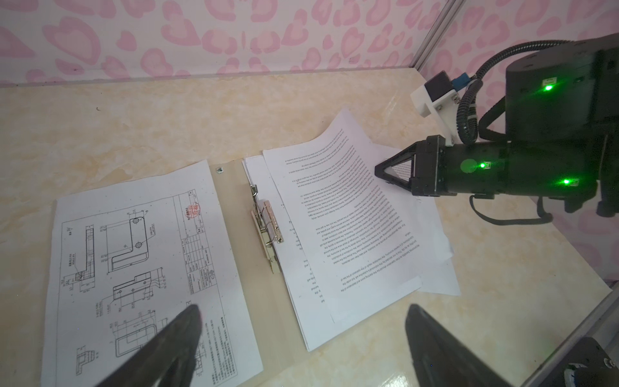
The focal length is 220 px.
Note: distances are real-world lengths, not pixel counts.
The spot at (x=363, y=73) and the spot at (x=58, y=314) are 76.9 centimeters apart.
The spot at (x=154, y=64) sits 47.3 centimeters from the camera.
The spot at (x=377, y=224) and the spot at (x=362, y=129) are 23.1 centimeters apart.
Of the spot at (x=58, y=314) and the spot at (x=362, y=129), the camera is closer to the spot at (x=58, y=314).
